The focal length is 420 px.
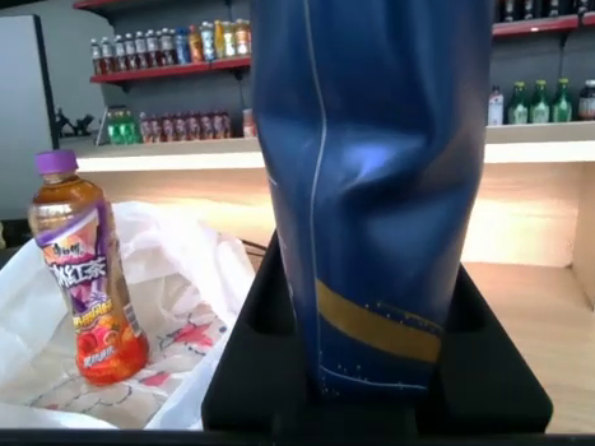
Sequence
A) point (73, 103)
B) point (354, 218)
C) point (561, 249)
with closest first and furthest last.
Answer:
point (354, 218) → point (561, 249) → point (73, 103)

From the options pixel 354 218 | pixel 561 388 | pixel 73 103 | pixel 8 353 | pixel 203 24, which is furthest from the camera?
pixel 73 103

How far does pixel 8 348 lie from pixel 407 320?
1.469ft

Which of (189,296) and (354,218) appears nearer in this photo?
(354,218)

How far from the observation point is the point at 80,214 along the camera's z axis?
14.00 inches

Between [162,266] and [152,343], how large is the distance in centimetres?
8.3

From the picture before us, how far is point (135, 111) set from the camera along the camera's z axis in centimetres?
213.9

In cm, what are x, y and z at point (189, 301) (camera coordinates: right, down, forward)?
(-12.5, 9.2, 49.5)

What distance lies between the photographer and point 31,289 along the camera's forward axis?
1.415 ft

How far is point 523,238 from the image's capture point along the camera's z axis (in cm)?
49.4

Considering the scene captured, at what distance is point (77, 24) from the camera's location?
2040 mm

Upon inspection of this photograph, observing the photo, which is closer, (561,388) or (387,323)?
(387,323)

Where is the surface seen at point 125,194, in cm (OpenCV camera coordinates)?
(-29.6, -4.9, 74.0)

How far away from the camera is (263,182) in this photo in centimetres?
61.9

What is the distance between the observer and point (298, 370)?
0.233 ft

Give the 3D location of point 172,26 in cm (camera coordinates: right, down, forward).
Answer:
(-55.1, -87.4, 188.3)

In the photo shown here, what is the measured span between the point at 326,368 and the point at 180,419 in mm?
294

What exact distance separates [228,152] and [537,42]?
1418 millimetres

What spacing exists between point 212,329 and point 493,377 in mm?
425

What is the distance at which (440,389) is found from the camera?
0.067 m

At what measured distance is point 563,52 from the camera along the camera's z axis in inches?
54.72

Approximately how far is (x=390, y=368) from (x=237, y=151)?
462mm

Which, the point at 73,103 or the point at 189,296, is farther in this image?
the point at 73,103
